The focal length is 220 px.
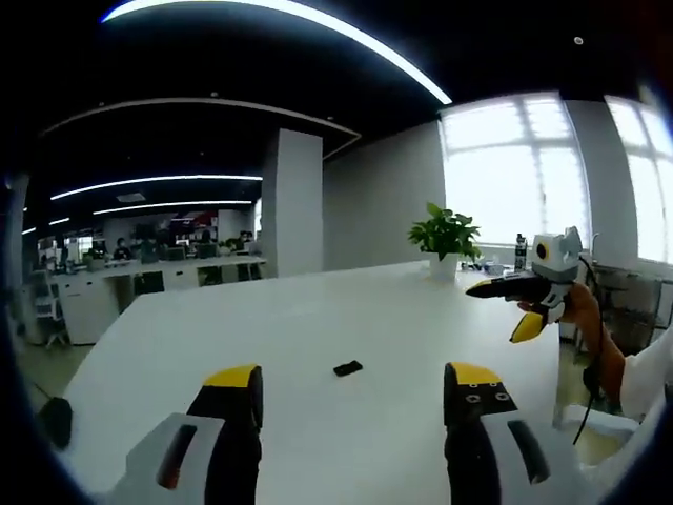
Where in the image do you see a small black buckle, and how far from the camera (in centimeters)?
(347,368), 30.8 centimeters

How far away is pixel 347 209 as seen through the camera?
3673mm

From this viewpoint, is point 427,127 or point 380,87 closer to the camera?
point 380,87

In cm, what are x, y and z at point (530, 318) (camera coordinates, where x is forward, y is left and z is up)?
(19.2, -21.8, -6.3)

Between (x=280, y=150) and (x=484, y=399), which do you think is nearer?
(x=484, y=399)

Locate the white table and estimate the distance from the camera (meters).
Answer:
(315,316), 0.547 meters

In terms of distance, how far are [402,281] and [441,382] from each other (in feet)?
2.369

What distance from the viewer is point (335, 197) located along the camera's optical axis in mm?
3866

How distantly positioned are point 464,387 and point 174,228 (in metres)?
5.576

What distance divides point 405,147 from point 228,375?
318.9cm

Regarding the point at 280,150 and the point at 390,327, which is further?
the point at 280,150

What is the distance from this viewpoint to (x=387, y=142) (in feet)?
9.488

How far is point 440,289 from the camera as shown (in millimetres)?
790

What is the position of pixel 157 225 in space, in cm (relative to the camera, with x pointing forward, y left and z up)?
(363.8, 431.0, 90.5)

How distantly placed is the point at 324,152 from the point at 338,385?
3.917 m

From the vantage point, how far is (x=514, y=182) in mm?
1737

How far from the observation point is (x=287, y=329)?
17.96 inches

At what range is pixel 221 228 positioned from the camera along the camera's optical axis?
446.1 centimetres

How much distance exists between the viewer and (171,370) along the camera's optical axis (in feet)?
0.792

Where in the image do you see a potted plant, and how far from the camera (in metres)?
(447, 234), 0.983 metres
